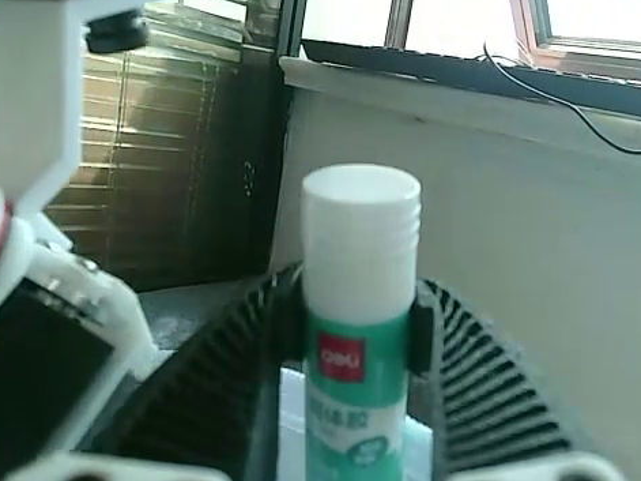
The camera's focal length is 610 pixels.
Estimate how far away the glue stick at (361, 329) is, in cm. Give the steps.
Physical size: about 1.8 cm
Edge pixels: (308, 329), (407, 329)
Size in pixels = 407 - 308 = 99 px
Distance = focal length * physical size / size in pixels = 610 * 1.8 / 99 = 11.1 cm
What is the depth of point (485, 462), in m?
0.08
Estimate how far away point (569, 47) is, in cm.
74.2
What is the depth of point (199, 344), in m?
0.10
